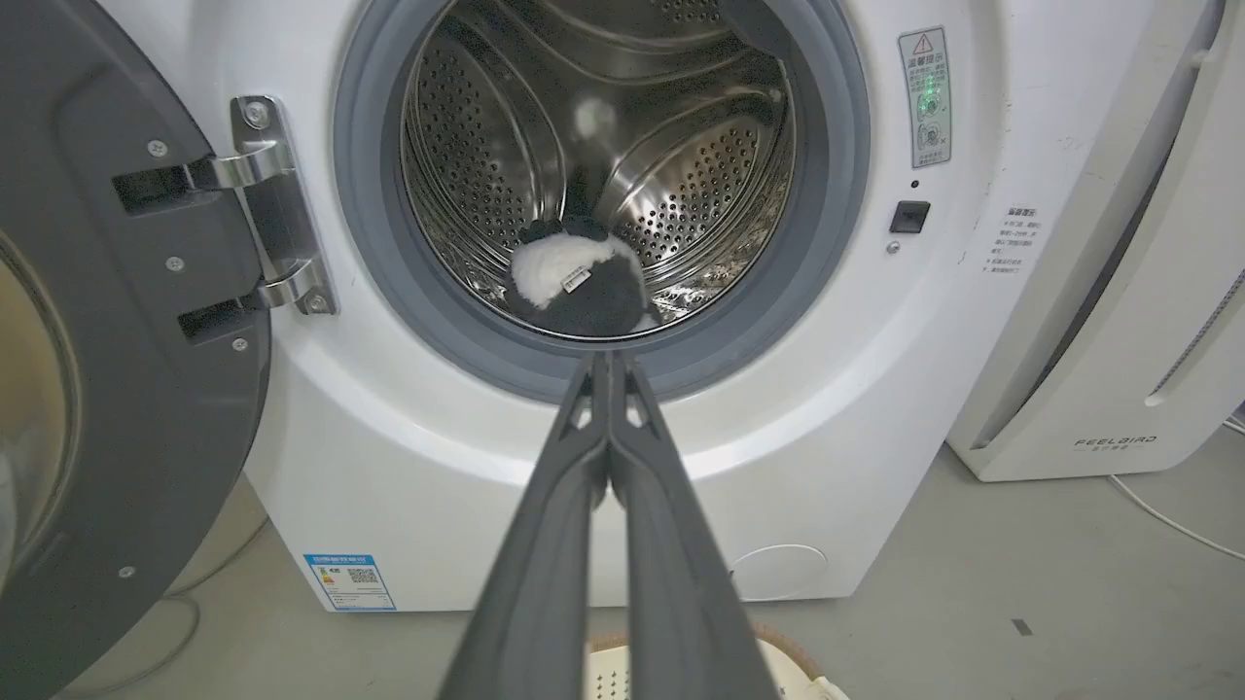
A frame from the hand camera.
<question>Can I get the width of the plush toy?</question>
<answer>5.2 inches</answer>
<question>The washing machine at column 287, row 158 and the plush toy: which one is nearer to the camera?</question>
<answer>the washing machine</answer>
